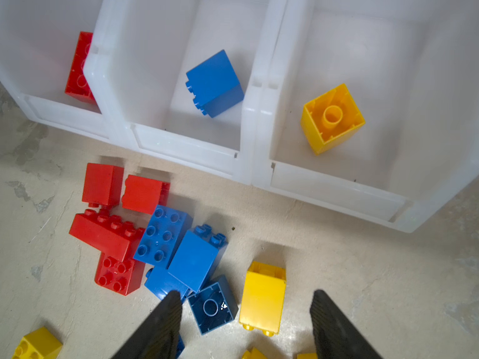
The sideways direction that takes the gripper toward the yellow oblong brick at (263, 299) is right.
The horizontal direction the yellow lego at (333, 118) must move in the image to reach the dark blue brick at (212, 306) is left.
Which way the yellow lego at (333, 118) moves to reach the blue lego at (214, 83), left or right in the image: left.
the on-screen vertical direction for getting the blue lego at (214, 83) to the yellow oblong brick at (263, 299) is down
